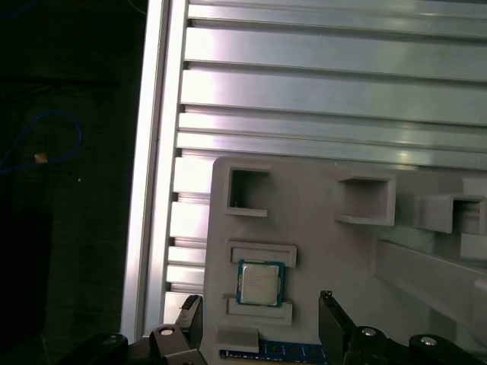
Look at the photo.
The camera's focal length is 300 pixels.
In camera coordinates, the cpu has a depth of 24 centimetres.
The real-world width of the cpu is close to 4 centimetres.
